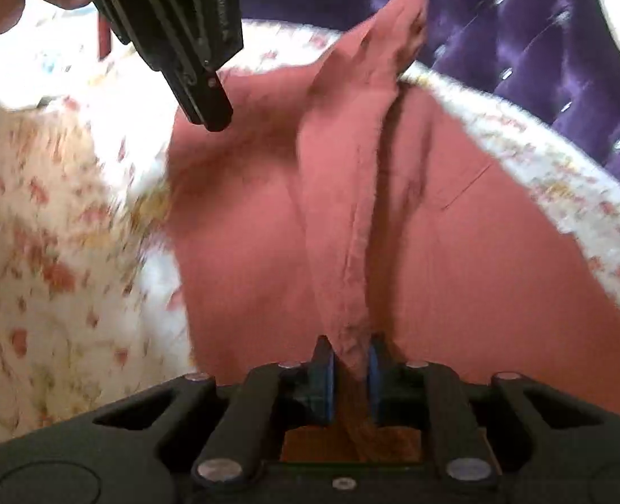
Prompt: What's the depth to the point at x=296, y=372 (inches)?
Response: 3.7

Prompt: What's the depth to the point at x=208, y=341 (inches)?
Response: 6.9

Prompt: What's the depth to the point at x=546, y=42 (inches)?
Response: 17.5

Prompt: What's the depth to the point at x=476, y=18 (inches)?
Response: 19.8

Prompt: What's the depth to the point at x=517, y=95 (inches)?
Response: 19.5

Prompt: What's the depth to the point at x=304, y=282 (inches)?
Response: 7.2

